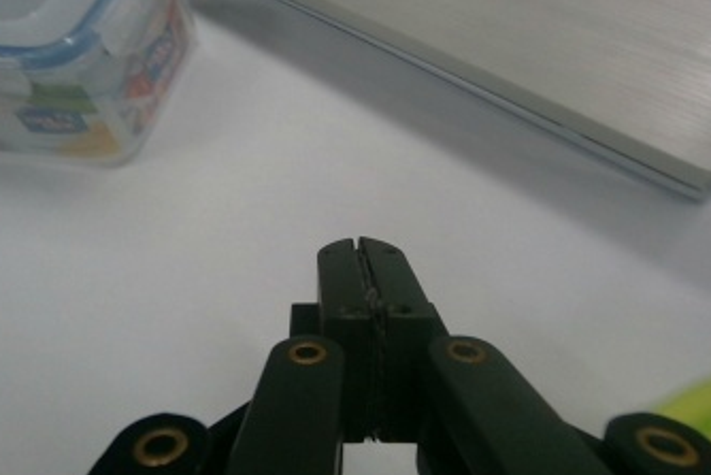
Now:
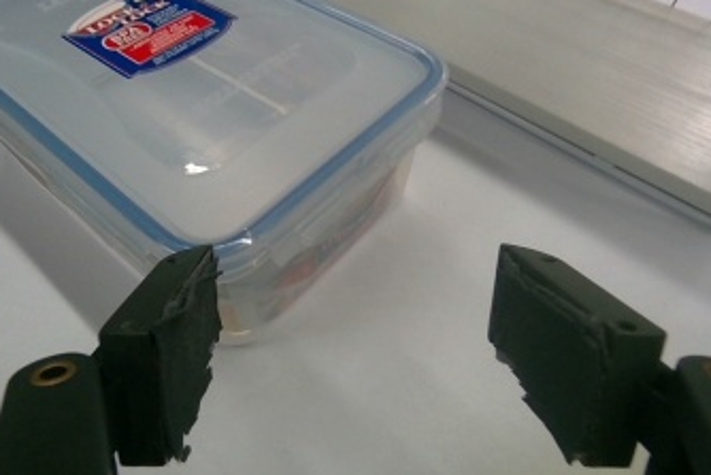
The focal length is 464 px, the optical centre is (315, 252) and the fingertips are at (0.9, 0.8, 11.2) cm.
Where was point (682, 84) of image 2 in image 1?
[658, 38]
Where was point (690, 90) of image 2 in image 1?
[667, 44]
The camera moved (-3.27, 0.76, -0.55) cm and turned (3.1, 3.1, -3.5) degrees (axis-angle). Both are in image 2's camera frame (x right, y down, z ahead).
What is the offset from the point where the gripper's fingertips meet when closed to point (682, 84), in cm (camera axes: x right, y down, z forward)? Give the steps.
Same point in image 1: (658, 38)
Lens distortion: small
Without the rotation = (658, 38) rotated by (-3.1, -3.1, 3.5) degrees = (625, 94)
Shift in x = 625 - 682 = -57 px
Pixels from centre = 625 - 315 = 310 px
Depth = (focal length × move right - pixels from centre × move ahead) / shift = (464 × (-3.27) - 310 × (-0.55)) / (-57) = (-1517.28 - (-170.5)) / (-57) = -1346.78 / (-57) = 23.6 cm
Right of the camera ≈ 18.9 cm
Down from the camera ≈ -8.7 cm
Offset = (right, down, depth) - fingertips = (18.9, -8.7, 23.6) - (0.9, 0.8, 11.2) = (18.0, -9.5, 12.4) cm
Between the fingers? no
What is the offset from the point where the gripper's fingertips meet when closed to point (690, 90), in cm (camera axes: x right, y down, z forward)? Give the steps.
Same point in image 1: (667, 44)
Lens distortion: small
Without the rotation = (667, 44) rotated by (-3.1, -3.1, 3.5) degrees = (633, 100)
Shift in x = 633 - 690 = -57 px
Pixels from centre = 633 - 315 = 318 px
Depth = (focal length × move right - pixels from centre × move ahead) / shift = (464 × (-3.27) - 318 × (-0.55)) / (-57) = (-1517.28 - (-174.9)) / (-57) = -1342.38 / (-57) = 23.6 cm
Right of the camera ≈ 19.4 cm
Down from the camera ≈ -8.3 cm
Offset = (right, down, depth) - fingertips = (19.4, -8.3, 23.6) - (0.9, 0.8, 11.2) = (18.5, -9.1, 12.4) cm
Between the fingers? no
